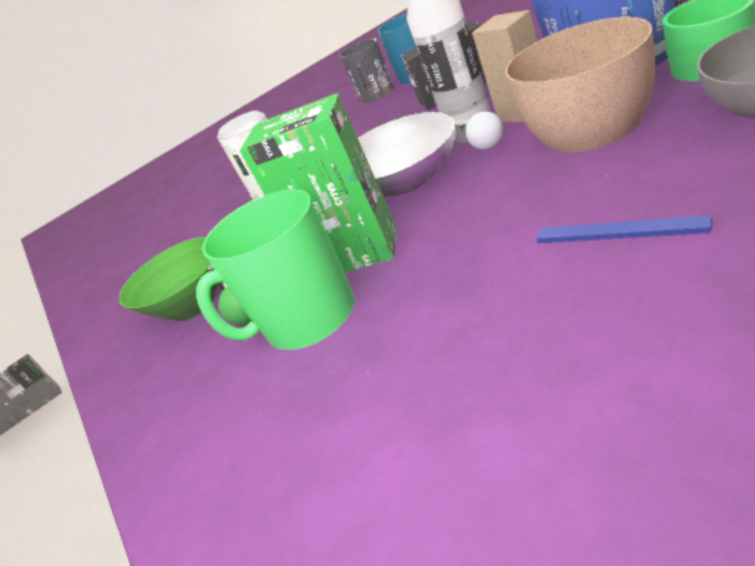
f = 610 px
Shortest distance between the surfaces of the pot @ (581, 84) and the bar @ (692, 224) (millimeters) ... 118 mm
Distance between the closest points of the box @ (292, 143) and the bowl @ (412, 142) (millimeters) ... 26 mm
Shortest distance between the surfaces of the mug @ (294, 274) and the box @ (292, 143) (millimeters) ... 5 mm
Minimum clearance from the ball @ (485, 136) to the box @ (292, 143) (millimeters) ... 132 mm
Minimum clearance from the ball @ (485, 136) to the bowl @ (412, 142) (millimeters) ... 14 mm
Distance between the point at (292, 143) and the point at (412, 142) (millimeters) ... 239 mm
